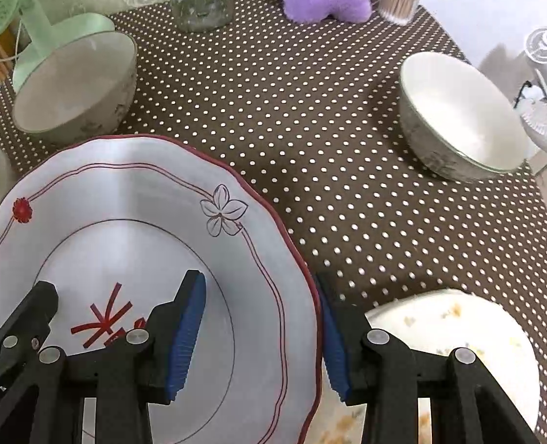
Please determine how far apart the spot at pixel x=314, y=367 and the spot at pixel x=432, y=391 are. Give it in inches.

About 1.6 inches.

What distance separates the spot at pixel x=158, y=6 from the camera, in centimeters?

About 33.7 centimeters.

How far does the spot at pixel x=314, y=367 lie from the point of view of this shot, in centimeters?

About 9.3 centimeters.

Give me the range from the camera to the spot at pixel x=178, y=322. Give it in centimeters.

About 8.4 centimeters.

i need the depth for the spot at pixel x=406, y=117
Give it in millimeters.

About 200 millimeters.

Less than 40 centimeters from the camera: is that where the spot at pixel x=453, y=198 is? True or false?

True.

